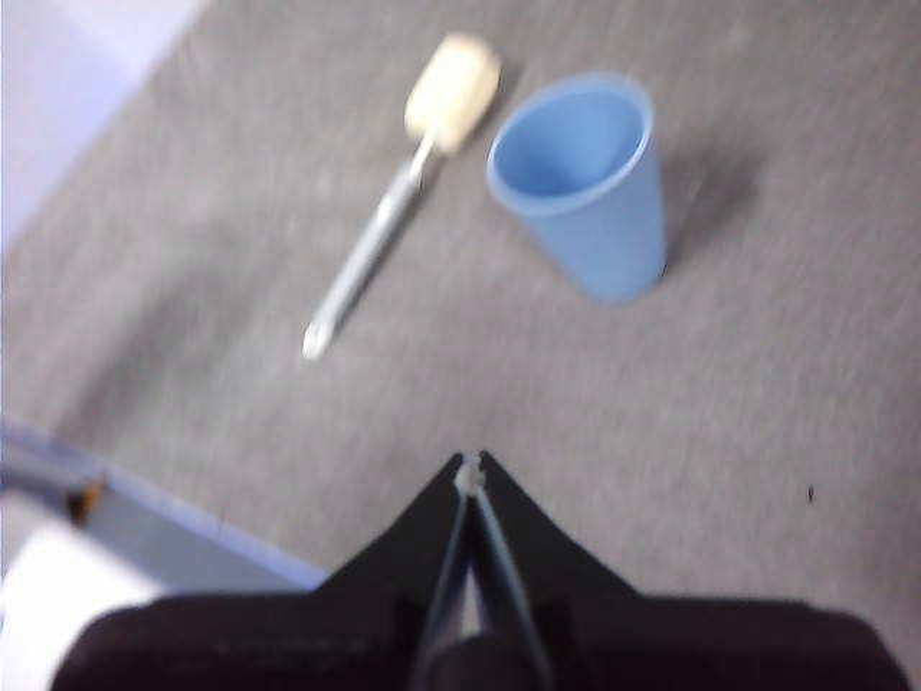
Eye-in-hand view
Question: What's the left/right, up/down, in/out move that gets the jaws onto the cup (m)? Use signs: + is right and down and forward.
Answer: [0.058, -0.035, 0.263]

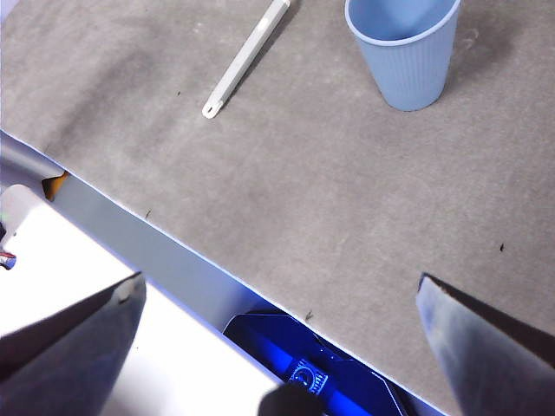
Question: What's the left/right, up/down, in/out move that gets the jaws onto the cup (m)? Count right and down and forward as positive.
Answer: [0.096, -0.065, 0.197]

